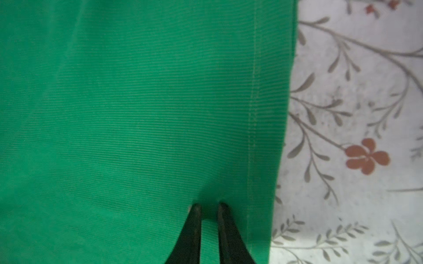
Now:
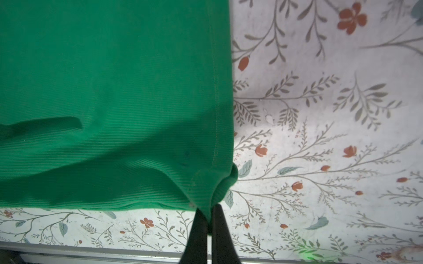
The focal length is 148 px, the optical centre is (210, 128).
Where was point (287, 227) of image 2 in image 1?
out of view
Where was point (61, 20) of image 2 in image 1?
[36, 164]
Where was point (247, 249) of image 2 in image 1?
out of view
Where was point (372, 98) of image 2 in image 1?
out of view
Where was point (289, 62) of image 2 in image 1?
[287, 204]
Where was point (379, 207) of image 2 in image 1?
out of view
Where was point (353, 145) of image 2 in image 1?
out of view
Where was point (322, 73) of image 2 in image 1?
[339, 219]
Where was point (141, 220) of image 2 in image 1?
out of view
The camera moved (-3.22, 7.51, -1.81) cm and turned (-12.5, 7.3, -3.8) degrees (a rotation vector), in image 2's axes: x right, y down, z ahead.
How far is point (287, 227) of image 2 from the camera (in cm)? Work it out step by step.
Match in image 1: out of view, so can't triangulate
Depth by eye ≈ 17.9 cm
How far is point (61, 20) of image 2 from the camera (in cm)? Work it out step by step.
Match in image 1: (36, 164)
Lens distortion: small, but non-square pixels can throw off triangulation
Depth by eye ≈ 11.8 cm
